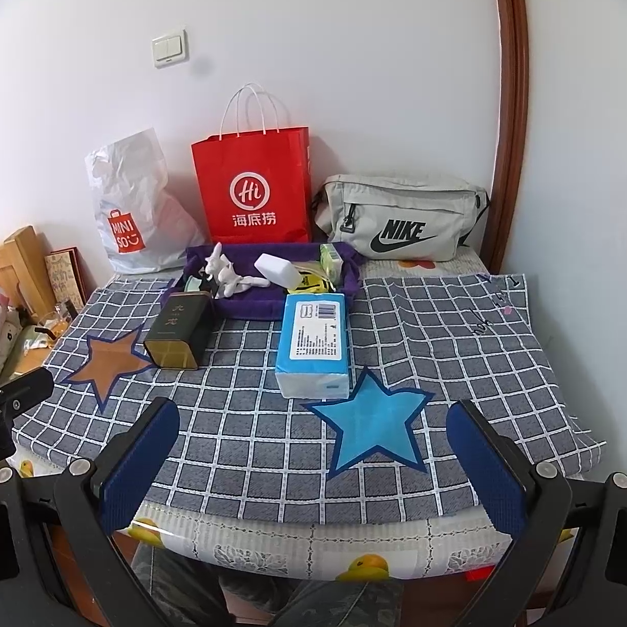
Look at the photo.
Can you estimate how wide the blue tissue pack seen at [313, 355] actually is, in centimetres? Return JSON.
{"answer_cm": 8.9}

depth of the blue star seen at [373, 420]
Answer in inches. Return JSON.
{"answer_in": 14.5}

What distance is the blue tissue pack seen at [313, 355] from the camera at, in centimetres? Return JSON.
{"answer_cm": 39.0}

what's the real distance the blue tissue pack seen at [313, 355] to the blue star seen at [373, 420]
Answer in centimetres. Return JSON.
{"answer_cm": 11.1}

